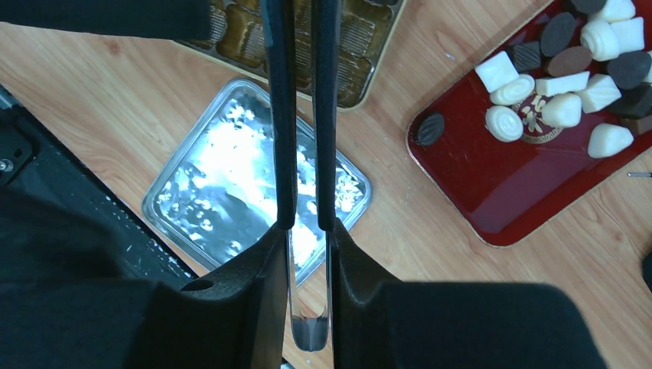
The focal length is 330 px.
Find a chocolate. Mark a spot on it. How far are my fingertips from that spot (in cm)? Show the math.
Where the fingertips would meet: pixel (309, 226), depth ≈ 14.9 cm
Chocolate: pixel (571, 61), depth ≈ 29.3 cm
Forward = object depth − fingertip depth = 29.3 − 14.9 = 14.4 cm
Right of the fingertips ≈ 22.8 cm
Down from the fingertips ≈ -12.8 cm
Total distance = √(forward² + right² + down²) = √(14.4² + 22.8² + (-12.8)²) = 29.9 cm
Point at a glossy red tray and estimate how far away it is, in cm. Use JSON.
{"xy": [510, 184], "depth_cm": 33.6}
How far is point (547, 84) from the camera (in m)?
0.297
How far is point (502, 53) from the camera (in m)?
0.289
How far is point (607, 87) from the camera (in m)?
0.297
